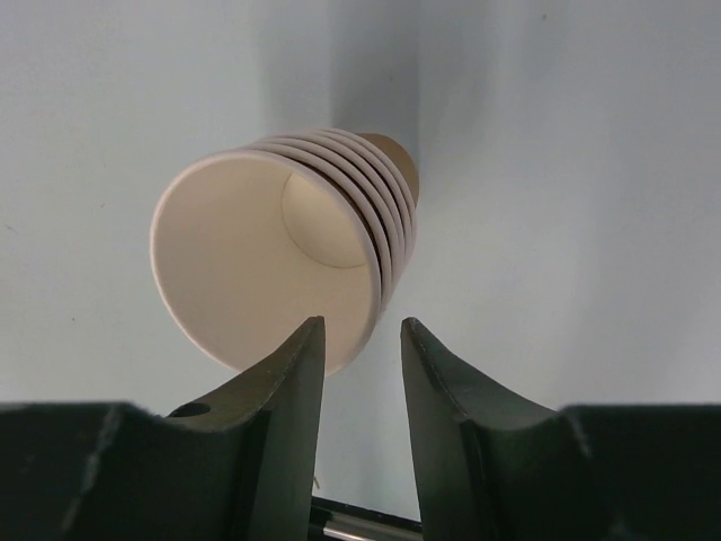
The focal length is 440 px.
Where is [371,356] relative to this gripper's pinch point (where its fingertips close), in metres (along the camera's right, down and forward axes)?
(0.006, 0.049, 0.198)

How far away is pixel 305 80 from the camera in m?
0.28

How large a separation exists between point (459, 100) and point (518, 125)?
0.123 ft

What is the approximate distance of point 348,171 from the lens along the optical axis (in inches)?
6.26

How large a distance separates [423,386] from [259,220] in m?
0.15

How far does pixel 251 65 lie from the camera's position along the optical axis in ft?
0.94

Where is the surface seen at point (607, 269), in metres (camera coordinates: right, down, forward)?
(0.151, -0.002, 0.272)

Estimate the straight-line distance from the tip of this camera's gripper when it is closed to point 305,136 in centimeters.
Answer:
7.5

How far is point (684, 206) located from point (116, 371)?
1.635 ft

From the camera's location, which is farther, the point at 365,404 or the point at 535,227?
the point at 365,404

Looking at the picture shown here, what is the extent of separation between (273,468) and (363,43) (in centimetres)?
25.6

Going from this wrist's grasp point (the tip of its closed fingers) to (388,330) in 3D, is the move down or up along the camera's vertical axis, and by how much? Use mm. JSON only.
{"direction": "down", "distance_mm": 26}

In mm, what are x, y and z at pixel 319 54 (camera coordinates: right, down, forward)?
(-29, -135, 271)

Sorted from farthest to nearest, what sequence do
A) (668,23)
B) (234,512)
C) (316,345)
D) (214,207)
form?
1. (668,23)
2. (214,207)
3. (316,345)
4. (234,512)

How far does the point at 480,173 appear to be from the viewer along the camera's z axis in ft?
0.89

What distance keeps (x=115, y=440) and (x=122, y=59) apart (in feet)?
1.17

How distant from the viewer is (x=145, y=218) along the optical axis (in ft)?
1.18

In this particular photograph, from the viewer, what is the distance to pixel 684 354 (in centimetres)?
27.9

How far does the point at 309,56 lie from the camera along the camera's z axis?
0.27 metres

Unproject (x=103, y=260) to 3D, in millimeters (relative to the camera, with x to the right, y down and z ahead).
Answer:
(-236, -11, 392)

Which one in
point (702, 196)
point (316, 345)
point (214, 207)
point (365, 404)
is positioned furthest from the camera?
point (365, 404)

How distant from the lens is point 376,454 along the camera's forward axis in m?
0.39

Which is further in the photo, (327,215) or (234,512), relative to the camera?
(327,215)

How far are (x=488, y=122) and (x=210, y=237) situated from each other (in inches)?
6.80

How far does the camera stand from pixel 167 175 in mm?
337

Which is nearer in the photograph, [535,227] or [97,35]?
[535,227]

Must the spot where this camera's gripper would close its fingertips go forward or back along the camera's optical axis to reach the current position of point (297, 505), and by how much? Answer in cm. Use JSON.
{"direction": "back", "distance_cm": 5.9}
